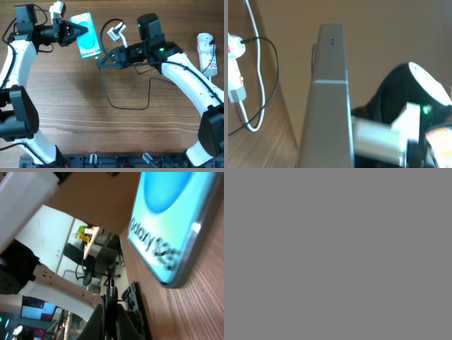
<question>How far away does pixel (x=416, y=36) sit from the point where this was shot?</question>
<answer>95.6 cm</answer>
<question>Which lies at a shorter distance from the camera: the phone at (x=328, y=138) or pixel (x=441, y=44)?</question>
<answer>the phone at (x=328, y=138)</answer>
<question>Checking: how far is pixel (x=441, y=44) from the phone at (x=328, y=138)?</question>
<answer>98.1 cm</answer>
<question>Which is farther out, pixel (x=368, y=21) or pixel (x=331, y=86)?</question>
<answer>pixel (x=368, y=21)</answer>
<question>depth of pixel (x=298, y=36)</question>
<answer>95.8 cm</answer>
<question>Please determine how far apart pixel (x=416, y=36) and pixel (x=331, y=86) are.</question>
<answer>92.7 cm</answer>
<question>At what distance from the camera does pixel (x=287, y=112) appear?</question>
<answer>102.9 cm</answer>
